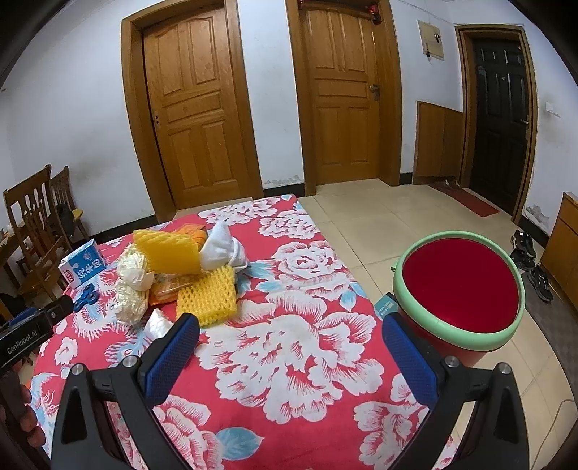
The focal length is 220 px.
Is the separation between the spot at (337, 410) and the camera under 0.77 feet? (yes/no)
Yes.
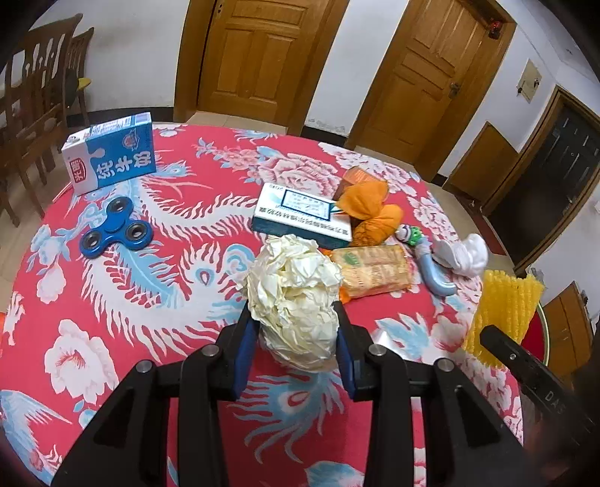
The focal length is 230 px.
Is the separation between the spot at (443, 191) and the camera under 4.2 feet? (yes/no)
No.
